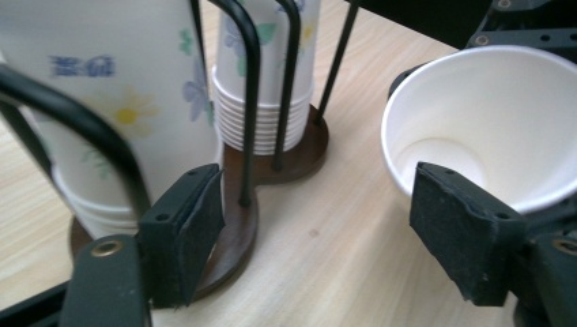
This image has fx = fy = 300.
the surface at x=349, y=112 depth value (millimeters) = 291
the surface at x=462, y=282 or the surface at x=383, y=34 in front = surface at x=462, y=282
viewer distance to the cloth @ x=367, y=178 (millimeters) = no cloth in view
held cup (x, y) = x=486, y=119
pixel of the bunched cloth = not visible
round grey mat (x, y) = not in the image
